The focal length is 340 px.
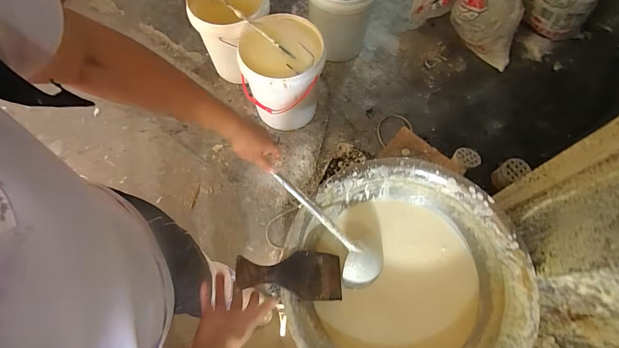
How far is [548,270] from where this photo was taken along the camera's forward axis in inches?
21.58

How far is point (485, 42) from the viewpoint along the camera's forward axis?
1.47 meters

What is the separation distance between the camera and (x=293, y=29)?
116.1cm

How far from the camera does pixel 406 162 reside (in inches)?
25.69

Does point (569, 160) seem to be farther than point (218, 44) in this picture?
No

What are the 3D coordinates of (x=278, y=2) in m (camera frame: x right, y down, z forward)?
(-0.156, -0.853, 1.676)

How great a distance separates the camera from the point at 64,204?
210 millimetres

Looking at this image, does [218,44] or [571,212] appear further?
[218,44]

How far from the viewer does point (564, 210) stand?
2.020 feet

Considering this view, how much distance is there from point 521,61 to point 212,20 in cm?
134.3

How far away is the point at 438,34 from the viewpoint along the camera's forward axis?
1554 mm

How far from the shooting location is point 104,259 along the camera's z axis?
0.862 feet

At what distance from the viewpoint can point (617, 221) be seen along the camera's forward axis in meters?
0.47

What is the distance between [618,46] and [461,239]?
1483 millimetres

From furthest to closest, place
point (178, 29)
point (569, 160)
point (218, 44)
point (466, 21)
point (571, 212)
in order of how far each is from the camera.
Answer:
point (178, 29) → point (466, 21) → point (218, 44) → point (569, 160) → point (571, 212)

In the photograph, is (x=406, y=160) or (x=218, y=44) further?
(x=218, y=44)

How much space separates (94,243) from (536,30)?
6.231 feet

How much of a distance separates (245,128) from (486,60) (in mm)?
1422

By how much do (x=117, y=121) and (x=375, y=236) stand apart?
1.27 meters

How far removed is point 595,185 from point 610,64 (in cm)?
133.0

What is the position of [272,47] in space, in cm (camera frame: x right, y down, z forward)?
(-12.8, -43.4, 116.1)

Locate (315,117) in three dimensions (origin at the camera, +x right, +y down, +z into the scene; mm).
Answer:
(27, -239, 1439)

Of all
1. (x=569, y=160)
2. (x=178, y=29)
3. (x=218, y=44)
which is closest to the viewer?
(x=569, y=160)
